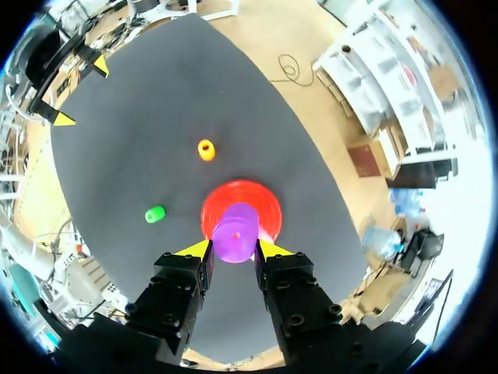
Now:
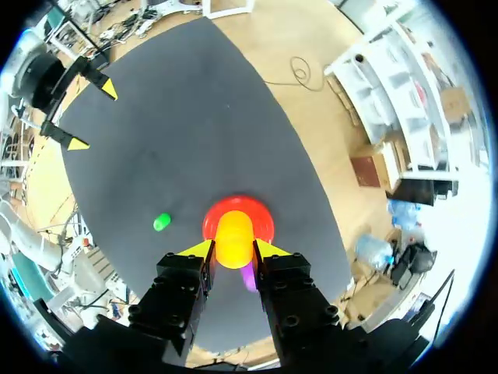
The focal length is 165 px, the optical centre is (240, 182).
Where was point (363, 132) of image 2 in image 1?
[357, 122]
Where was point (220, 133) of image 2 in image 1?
[215, 115]
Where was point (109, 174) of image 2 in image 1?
[99, 169]
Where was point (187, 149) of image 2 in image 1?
[180, 134]
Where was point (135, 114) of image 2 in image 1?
[126, 106]
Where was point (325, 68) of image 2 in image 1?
[313, 64]
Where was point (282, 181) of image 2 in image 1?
[285, 160]
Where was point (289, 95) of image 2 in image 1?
[281, 91]
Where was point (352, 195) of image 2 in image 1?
[353, 187]
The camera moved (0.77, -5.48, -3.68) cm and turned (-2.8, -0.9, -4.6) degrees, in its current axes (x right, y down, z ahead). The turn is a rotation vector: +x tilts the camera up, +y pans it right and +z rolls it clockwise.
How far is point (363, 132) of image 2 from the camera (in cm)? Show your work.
In image 1: (357, 122)
Lens distortion: too large to triangulate
Depth by eye ~ 121.4 cm
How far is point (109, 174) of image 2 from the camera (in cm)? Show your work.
In image 1: (99, 169)
Lens distortion: too large to triangulate
Depth by eye ~ 34.8 cm
